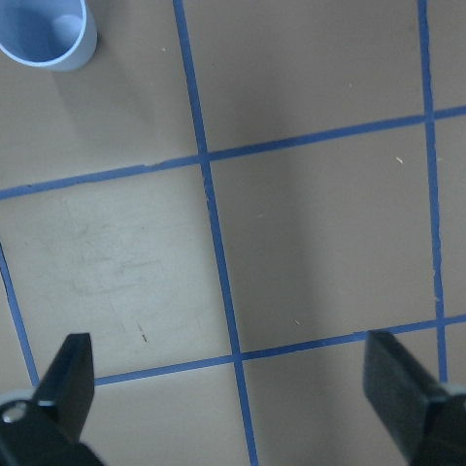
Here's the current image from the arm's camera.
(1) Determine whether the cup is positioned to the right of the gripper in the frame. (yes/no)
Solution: No
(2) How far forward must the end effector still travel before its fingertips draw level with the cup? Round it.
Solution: Approx. 33 cm
